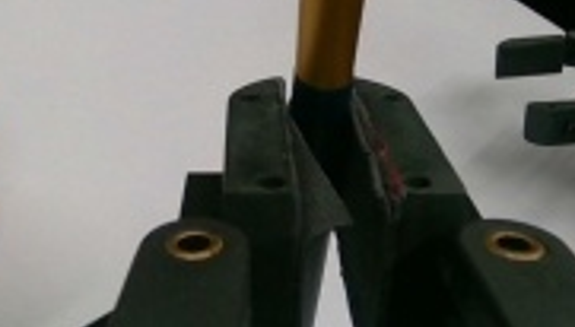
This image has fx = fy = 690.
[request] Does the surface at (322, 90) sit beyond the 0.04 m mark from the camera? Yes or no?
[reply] Yes
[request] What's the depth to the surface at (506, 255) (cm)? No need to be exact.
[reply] 7
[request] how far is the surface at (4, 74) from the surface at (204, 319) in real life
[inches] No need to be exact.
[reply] 13
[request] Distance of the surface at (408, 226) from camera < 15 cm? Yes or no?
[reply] Yes
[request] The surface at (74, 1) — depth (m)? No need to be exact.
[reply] 0.40
